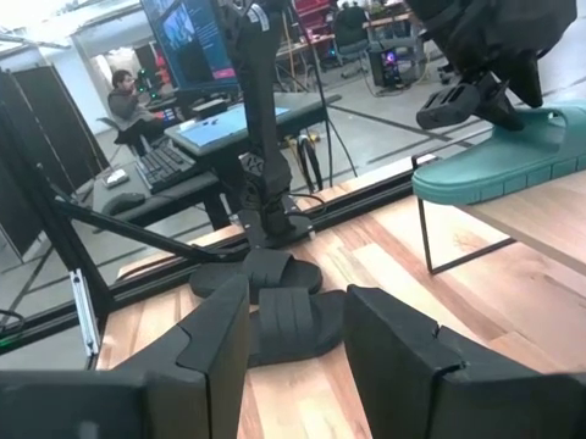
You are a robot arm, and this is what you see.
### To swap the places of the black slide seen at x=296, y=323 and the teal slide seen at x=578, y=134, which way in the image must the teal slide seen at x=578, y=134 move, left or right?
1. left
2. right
1. left

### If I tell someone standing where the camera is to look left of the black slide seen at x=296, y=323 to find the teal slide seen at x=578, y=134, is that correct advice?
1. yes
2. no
2. no

